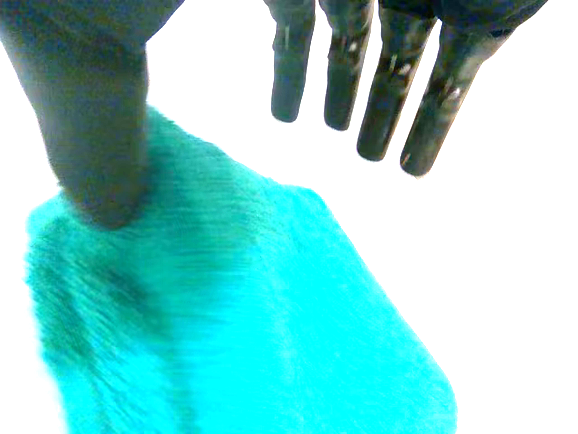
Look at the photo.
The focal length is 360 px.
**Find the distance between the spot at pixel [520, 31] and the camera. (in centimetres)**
roughly 70.7 cm

